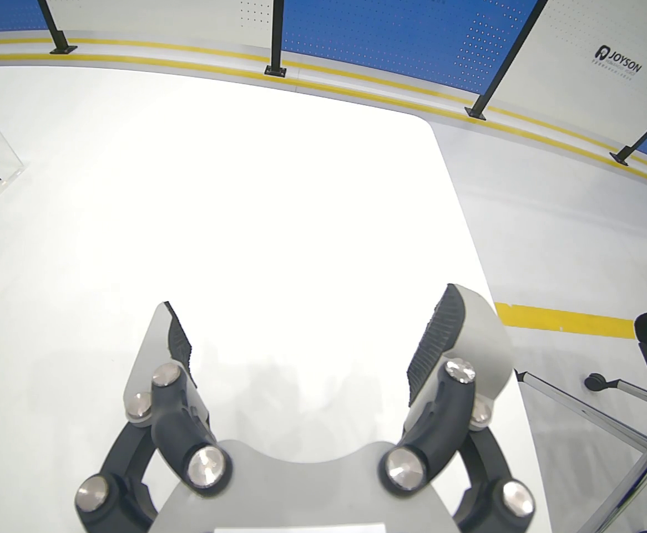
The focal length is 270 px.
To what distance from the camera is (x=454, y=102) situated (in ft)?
6.49

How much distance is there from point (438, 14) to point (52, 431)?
199.7 centimetres

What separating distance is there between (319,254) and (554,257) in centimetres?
160.3

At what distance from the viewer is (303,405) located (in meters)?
0.18

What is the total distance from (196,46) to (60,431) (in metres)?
1.99

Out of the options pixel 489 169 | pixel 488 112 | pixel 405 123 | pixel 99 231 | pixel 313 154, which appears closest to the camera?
pixel 99 231

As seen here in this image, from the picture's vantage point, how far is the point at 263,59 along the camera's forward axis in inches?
63.81

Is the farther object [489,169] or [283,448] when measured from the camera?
[489,169]

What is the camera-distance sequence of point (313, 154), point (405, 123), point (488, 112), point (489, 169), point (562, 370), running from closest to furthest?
point (313, 154) < point (405, 123) < point (562, 370) < point (489, 169) < point (488, 112)

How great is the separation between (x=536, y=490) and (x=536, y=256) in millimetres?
1481

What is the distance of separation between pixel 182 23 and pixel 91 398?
189.1cm

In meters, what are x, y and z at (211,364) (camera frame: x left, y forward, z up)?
(0.078, 0.185, -0.067)

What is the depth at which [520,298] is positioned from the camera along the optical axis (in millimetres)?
1158

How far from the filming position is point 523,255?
4.271 ft

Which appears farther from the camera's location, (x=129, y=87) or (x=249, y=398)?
(x=129, y=87)

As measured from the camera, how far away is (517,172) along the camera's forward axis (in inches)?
67.02

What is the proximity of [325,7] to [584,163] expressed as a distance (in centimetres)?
216.2

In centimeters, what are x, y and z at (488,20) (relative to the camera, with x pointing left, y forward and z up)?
(-89.2, 132.8, 132.8)

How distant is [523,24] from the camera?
134.3 centimetres

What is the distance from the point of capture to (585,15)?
1.52m

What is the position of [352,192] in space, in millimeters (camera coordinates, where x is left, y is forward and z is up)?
(-33, 307, 87)

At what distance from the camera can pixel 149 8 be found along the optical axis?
4.026 feet

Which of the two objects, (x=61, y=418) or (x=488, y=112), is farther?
(x=488, y=112)
